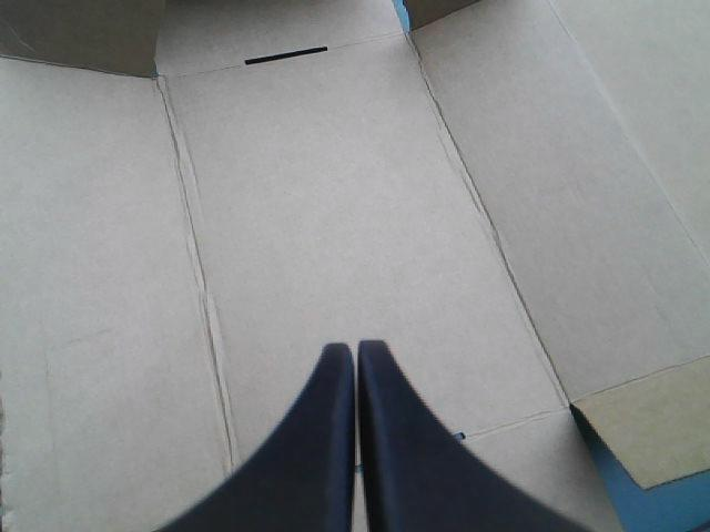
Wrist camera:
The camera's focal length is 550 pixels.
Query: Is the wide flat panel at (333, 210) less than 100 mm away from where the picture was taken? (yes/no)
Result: No
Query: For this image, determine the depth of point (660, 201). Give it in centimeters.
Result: 34.3
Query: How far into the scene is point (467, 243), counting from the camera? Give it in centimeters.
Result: 32.9
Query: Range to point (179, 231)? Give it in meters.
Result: 0.326
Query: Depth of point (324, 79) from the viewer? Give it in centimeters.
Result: 37.4
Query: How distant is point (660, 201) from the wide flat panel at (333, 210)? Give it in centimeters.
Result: 20.3
